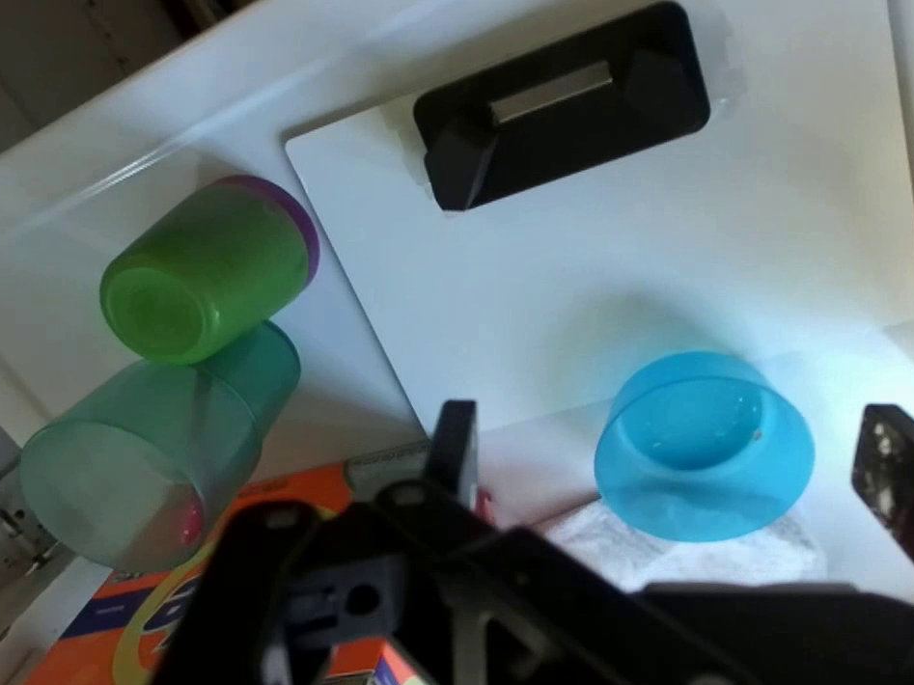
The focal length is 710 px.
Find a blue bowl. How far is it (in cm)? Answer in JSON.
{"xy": [698, 444], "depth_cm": 43.8}
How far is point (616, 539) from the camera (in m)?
0.45
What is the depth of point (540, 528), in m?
0.47
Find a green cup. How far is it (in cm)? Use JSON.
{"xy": [217, 264], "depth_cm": 32.5}
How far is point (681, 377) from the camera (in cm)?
37.5
